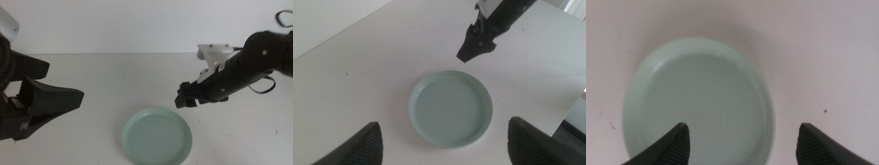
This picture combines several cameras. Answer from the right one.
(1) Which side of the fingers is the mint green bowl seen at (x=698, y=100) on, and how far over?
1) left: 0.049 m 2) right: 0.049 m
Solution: 1
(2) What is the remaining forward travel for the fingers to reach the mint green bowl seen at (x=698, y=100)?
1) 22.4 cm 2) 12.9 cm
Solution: 2
